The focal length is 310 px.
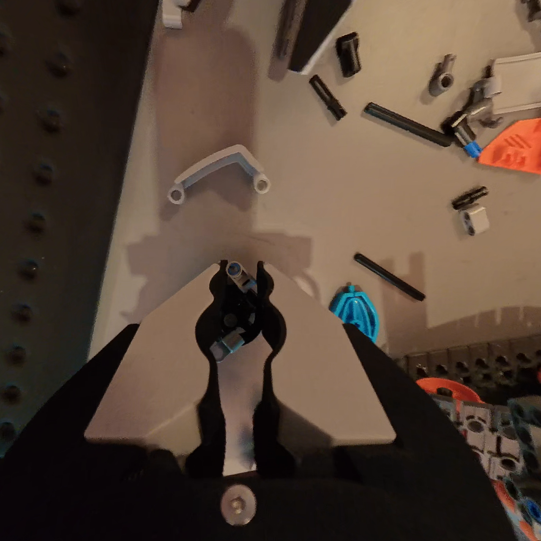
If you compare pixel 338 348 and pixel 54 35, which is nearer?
pixel 338 348

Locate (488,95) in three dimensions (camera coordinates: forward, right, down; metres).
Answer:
(0.162, 0.101, -0.081)

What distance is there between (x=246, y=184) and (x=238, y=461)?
169 mm

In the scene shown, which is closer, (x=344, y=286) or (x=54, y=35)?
(x=54, y=35)

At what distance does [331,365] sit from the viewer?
80mm

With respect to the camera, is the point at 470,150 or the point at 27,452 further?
the point at 470,150

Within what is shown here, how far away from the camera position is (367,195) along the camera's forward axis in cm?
17.1

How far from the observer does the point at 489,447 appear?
0.141 m

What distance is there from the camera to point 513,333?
19.7cm

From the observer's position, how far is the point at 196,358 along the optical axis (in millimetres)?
78

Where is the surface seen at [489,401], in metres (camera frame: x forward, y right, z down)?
(0.198, 0.134, 0.082)

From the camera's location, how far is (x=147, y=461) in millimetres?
56

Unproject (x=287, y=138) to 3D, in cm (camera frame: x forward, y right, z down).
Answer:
(16.0, 0.7, -6.5)

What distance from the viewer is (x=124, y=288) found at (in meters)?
0.160

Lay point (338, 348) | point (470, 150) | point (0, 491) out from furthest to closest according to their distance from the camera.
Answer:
point (470, 150) > point (338, 348) > point (0, 491)

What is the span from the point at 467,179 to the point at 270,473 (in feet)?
0.667

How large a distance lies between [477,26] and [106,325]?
238 millimetres

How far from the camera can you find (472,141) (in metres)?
0.166

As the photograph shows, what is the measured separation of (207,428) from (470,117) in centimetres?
18.2

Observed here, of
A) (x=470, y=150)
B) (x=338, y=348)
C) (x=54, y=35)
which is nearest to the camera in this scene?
(x=338, y=348)

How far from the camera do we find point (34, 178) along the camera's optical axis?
12.7cm

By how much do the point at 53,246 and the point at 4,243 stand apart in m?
0.021

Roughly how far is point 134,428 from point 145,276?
0.112 metres
